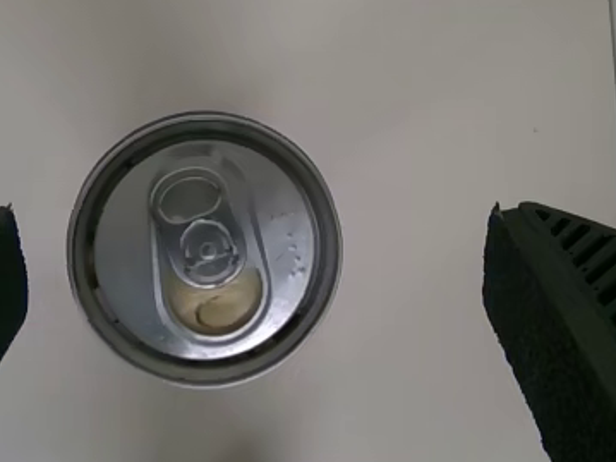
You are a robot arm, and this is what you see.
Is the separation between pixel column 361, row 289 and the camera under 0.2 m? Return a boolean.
False

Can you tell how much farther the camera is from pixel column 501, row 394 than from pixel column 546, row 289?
0.224 m.

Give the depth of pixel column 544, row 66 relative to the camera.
Looks like 0.307 m.

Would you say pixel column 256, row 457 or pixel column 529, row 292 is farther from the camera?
That's pixel column 256, row 457.

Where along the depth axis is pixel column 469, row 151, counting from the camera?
The camera is 0.303 m from pixel column 469, row 151.

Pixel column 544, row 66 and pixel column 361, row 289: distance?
Estimated: 0.133 m.

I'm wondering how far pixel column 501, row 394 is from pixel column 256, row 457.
They're about 0.115 m apart.

